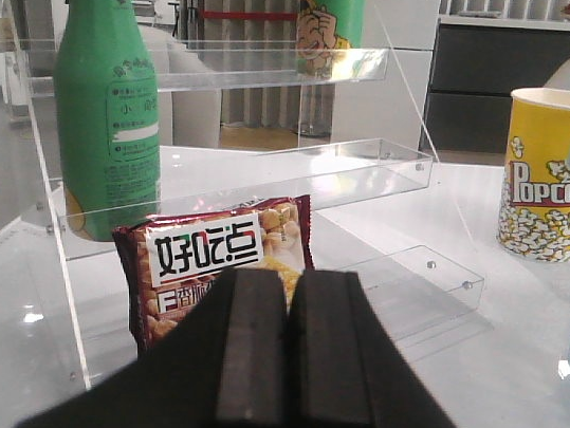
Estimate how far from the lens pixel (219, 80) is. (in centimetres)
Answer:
44 centimetres
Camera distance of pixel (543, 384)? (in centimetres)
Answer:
40 centimetres
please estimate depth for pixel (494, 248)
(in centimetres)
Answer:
62 centimetres
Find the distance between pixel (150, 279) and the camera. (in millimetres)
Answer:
327 millimetres
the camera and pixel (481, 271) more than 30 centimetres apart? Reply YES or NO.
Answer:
YES
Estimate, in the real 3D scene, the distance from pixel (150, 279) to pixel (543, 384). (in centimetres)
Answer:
30 centimetres
